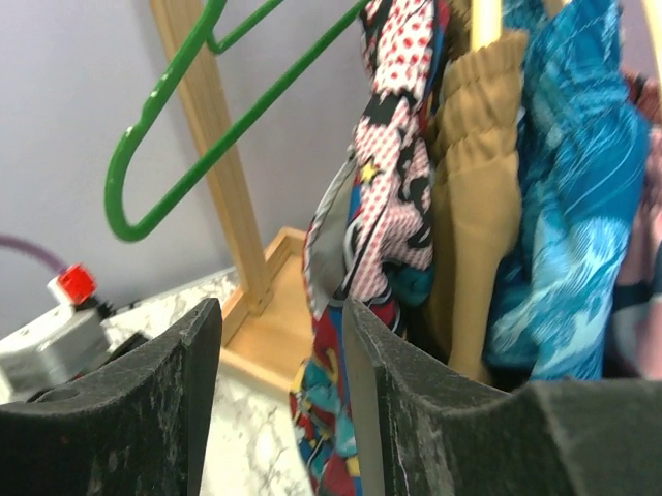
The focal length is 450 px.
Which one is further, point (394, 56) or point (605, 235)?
point (394, 56)

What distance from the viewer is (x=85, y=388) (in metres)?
0.075

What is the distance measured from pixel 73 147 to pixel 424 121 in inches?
19.73

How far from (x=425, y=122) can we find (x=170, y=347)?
0.432 feet

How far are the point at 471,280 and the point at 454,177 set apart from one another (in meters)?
0.039

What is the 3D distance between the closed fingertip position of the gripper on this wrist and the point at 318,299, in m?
0.047

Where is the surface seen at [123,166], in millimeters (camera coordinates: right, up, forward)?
(-128, 50, 268)

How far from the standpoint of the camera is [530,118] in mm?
178

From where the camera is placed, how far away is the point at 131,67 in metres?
0.497

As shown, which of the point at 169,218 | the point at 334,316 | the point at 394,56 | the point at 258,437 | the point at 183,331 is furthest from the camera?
the point at 169,218

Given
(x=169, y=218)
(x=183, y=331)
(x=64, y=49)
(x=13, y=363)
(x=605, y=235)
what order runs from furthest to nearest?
(x=169, y=218), (x=64, y=49), (x=13, y=363), (x=605, y=235), (x=183, y=331)

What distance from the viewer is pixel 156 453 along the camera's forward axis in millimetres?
80

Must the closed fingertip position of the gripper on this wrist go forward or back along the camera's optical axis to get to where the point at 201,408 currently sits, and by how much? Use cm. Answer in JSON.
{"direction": "back", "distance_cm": 3.4}

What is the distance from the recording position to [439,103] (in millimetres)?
182

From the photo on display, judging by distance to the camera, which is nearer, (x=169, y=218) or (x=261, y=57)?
(x=261, y=57)

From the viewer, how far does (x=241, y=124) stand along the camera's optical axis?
0.350 metres

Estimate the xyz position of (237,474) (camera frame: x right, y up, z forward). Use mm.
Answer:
(-111, -267, 517)

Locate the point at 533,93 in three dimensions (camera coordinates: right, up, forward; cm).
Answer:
(7.6, 5.9, 17.5)

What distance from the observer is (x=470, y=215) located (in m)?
0.168

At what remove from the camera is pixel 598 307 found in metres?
0.145

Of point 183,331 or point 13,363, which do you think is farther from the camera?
point 13,363

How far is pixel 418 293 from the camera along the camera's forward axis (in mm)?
190

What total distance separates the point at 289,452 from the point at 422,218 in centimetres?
45.0

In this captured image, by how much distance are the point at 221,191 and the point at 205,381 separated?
390 mm

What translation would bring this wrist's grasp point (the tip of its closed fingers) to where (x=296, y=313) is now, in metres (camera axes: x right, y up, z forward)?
(-0.036, -0.076, 0.504)

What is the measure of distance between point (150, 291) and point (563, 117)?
70.2 cm

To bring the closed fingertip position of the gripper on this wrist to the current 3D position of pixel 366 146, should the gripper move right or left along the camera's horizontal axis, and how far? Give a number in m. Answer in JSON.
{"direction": "right", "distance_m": 0.028}
